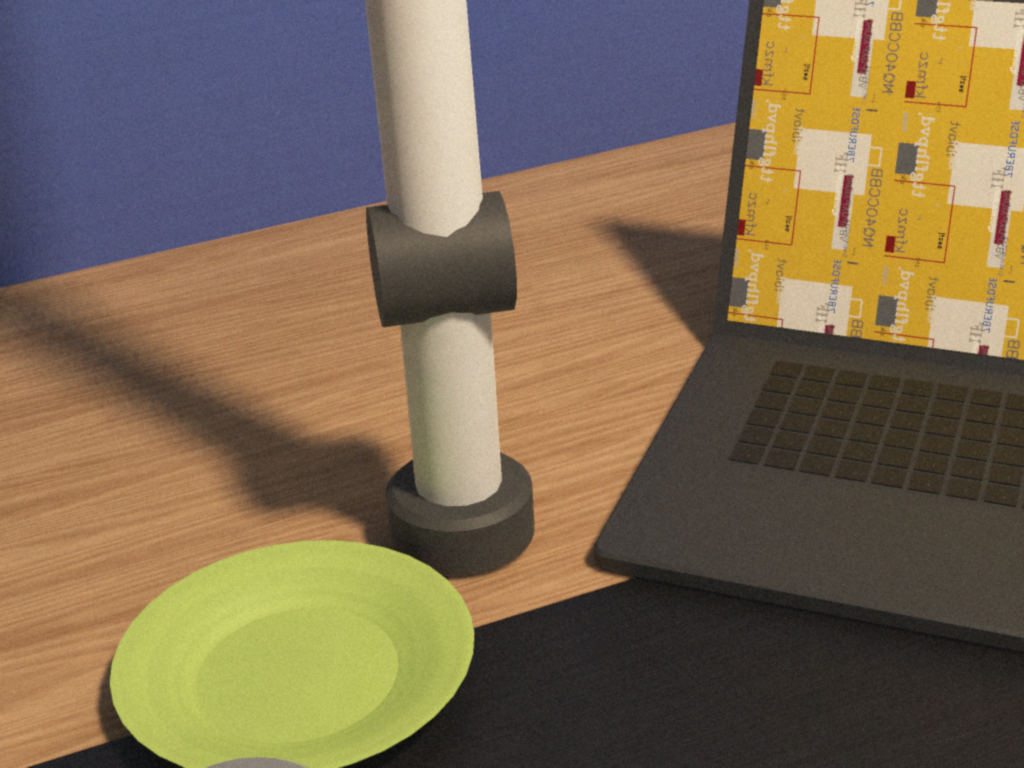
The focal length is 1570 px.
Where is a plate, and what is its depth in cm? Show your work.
Position in the image: (293, 656)
Edges: (115, 654), (472, 654)
Apparent size = 472 − 115 = 357 px
True size ≈ 16.5 cm
Distance = focal length × true size / apparent size = 1570 × 16.5 / 357 = 72.6 cm
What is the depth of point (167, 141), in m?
1.10
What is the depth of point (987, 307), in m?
0.91
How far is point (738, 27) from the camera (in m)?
1.26
